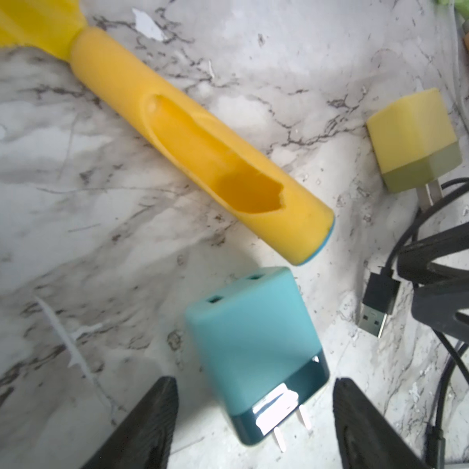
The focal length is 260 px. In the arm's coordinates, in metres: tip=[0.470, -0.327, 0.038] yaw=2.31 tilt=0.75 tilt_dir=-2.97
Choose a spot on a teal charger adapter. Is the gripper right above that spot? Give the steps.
Teal charger adapter: pixel (253, 345)
Going straight down, the gripper lands at: (252, 387)
Offset right in the picture ≈ -0.004 m
Offset up in the picture ≈ 0.015 m
Picture right, in the arm's axes = (cos(yaw), sin(yaw)) = (cos(2.31), sin(2.31)) = (-0.674, 0.739)
Picture up, in the arm's axes = (-sin(yaw), cos(yaw)) = (-0.739, -0.674)
Move = offset right · picture right + offset up · picture up = -0.004 · (-0.674, 0.739) + 0.015 · (-0.739, -0.674) = (-0.008, -0.013) m
Target = tip + move = (0.470, -0.327) + (-0.008, -0.013) = (0.462, -0.340) m
Length of the move = √((-0.008)² + (-0.013)²) = 0.015 m
Lined up (within 0.02 m)? 0.015 < 0.02, so yes
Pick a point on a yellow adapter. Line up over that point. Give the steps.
Yellow adapter: pixel (411, 138)
Going straight down, the gripper lands at: (252, 387)
Offset right in the picture ≈ 0.089 m
Offset up in the picture ≈ 0.105 m
Picture right, in the arm's axes = (cos(yaw), sin(yaw)) = (cos(2.31), sin(2.31)) = (-0.674, 0.739)
Picture up, in the arm's axes = (-sin(yaw), cos(yaw)) = (-0.739, -0.674)
Move = offset right · picture right + offset up · picture up = 0.089 · (-0.674, 0.739) + 0.105 · (-0.739, -0.674) = (-0.138, -0.005) m
Target = tip + move = (0.470, -0.327) + (-0.138, -0.005) = (0.332, -0.332) m
Length of the move = √((-0.138)² + (-0.005)²) = 0.138 m
Lined up to begin with (within 0.02 m)? 0.138 ≥ 0.02, so no
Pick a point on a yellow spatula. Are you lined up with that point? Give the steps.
Yellow spatula: pixel (199, 142)
Going straight down, the gripper lands at: (252, 387)
Offset right in the picture ≈ -0.024 m
Offset up in the picture ≈ 0.080 m
Picture right, in the arm's axes = (cos(yaw), sin(yaw)) = (cos(2.31), sin(2.31)) = (-0.674, 0.739)
Picture up, in the arm's axes = (-sin(yaw), cos(yaw)) = (-0.739, -0.674)
Move = offset right · picture right + offset up · picture up = -0.024 · (-0.674, 0.739) + 0.080 · (-0.739, -0.674) = (-0.043, -0.072) m
Target = tip + move = (0.470, -0.327) + (-0.043, -0.072) = (0.427, -0.399) m
Length of the move = √((-0.043)² + (-0.072)²) = 0.084 m
Lined up (within 0.02 m)? 0.084 ≥ 0.02, so no
